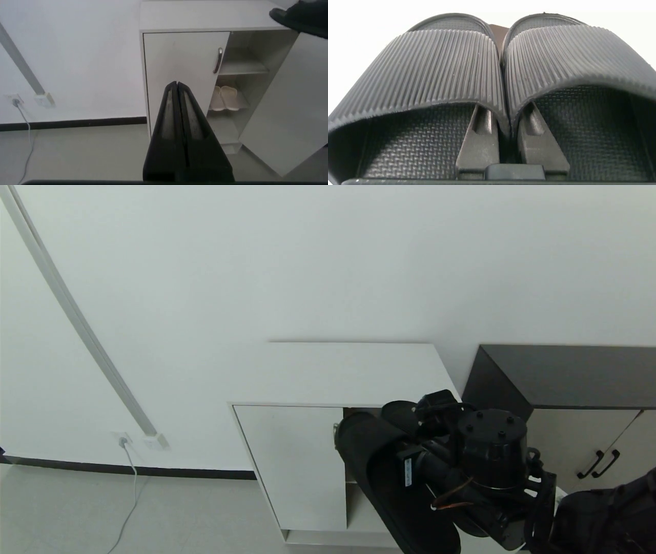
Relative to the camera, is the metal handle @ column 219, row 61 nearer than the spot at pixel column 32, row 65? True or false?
true
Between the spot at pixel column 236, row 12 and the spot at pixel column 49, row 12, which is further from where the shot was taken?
the spot at pixel column 49, row 12
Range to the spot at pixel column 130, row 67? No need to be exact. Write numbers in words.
ninety-two centimetres
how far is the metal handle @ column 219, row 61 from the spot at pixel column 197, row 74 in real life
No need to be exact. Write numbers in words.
nine centimetres
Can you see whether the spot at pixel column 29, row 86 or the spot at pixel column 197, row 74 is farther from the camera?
the spot at pixel column 29, row 86
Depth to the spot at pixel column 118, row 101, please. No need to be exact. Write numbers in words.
one hundred eight centimetres
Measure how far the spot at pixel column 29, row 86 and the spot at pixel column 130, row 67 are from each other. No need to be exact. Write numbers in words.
fifty-nine centimetres
